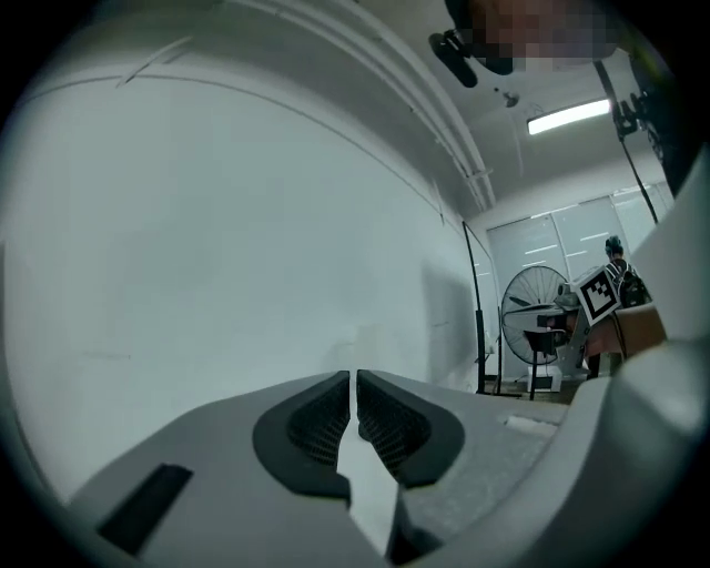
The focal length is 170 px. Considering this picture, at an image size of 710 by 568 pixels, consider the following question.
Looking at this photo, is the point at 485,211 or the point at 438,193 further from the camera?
the point at 485,211

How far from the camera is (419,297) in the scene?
1.020 metres

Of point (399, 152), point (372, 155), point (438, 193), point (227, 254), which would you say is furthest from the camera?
point (438, 193)

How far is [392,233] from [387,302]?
422 mm

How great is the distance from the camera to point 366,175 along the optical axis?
0.918 meters

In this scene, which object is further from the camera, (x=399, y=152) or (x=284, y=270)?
(x=399, y=152)

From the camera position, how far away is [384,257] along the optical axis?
0.857m

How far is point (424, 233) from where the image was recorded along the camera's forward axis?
1273mm

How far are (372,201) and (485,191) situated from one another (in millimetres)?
2517

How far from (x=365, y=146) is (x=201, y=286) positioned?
1290mm

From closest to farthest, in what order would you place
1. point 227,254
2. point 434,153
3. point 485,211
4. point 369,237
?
1. point 227,254
2. point 369,237
3. point 434,153
4. point 485,211

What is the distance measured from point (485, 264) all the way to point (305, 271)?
1.659 meters

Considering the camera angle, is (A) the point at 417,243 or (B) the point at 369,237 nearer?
(B) the point at 369,237

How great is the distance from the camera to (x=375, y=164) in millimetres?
1023

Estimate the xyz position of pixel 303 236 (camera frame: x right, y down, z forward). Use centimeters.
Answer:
(-18.7, -17.9, 57.8)

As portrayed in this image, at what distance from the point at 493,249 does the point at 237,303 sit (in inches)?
131.54

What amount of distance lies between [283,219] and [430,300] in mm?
1025

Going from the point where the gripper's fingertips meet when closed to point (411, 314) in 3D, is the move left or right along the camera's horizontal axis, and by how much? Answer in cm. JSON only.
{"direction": "right", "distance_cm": 30.8}

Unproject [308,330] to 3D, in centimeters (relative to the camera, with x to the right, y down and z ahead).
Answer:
(-15.1, 14.3, 52.7)

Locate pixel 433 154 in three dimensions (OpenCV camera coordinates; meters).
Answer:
(1.305, -2.209, 2.237)

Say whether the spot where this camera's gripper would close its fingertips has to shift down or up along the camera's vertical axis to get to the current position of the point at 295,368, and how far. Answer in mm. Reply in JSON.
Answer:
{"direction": "down", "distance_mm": 201}

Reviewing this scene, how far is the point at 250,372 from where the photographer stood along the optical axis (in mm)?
388

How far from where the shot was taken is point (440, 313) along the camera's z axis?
1188mm

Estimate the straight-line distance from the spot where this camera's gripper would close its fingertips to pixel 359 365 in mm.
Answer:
424

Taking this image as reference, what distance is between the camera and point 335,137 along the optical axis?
814 millimetres

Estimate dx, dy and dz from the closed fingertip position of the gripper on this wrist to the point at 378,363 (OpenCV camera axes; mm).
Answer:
(63, 178, 364)

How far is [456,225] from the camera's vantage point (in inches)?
82.94
